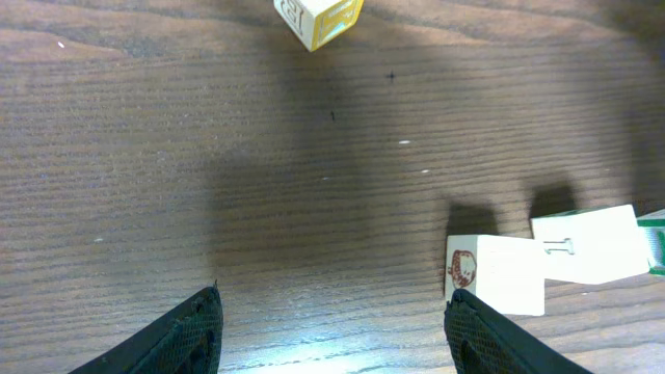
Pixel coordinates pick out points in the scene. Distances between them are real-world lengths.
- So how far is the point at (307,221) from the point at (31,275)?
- 12 cm
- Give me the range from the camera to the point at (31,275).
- 14 cm
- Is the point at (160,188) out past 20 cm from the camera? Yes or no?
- no
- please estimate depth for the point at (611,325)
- 17 cm
